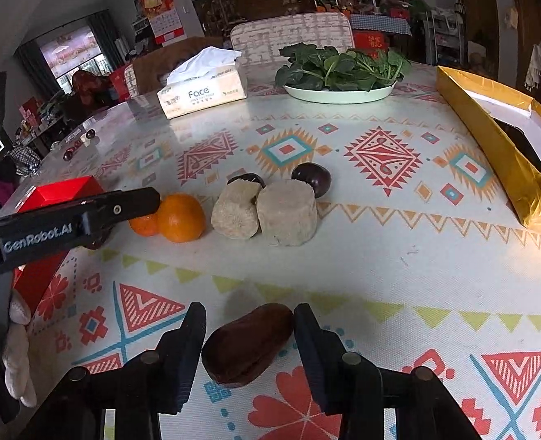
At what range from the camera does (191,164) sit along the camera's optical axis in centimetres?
25.8

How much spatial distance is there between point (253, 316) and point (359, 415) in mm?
68

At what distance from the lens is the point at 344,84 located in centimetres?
26.4

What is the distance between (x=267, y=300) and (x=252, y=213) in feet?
0.17

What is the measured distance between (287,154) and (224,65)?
0.24m

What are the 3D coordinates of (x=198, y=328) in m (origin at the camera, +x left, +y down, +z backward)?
(0.030, 0.046, -0.097)

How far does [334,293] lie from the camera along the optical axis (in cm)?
13.2

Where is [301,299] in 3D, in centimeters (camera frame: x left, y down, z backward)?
(-1.8, 4.4, -13.4)

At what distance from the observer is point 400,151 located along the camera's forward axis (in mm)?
209

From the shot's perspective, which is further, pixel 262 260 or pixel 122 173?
pixel 122 173

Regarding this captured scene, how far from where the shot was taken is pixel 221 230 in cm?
16.7

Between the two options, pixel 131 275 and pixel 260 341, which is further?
pixel 131 275

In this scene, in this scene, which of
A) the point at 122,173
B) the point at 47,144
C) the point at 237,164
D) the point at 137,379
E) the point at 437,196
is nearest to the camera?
the point at 137,379

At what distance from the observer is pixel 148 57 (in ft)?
2.54

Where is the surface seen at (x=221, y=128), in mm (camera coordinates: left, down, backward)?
(61, -120, -308)

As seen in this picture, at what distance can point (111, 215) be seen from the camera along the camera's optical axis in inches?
4.96

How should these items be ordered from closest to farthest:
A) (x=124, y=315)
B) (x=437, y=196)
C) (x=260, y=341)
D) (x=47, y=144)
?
(x=260, y=341)
(x=124, y=315)
(x=437, y=196)
(x=47, y=144)

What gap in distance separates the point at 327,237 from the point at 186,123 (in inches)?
11.71

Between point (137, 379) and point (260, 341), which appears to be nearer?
point (137, 379)

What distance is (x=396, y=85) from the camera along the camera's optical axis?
334 millimetres

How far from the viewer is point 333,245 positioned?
0.506ft

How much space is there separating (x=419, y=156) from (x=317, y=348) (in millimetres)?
203

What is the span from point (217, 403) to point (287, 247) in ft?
0.34
